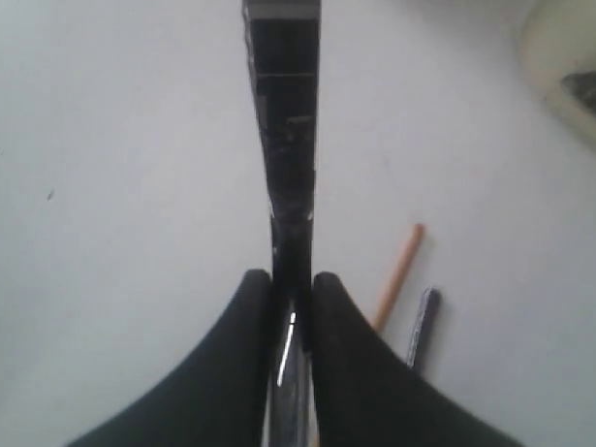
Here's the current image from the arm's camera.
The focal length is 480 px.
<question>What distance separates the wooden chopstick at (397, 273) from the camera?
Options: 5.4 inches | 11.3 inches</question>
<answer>11.3 inches</answer>
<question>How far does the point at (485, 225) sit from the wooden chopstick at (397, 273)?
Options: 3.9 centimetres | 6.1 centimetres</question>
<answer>6.1 centimetres</answer>
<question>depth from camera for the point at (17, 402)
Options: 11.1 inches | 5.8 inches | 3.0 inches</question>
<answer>11.1 inches</answer>
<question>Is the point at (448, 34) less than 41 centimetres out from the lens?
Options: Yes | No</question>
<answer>Yes</answer>
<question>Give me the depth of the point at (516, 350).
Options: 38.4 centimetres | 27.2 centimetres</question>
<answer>27.2 centimetres</answer>
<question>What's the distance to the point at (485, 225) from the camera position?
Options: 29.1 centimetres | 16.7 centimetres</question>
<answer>29.1 centimetres</answer>
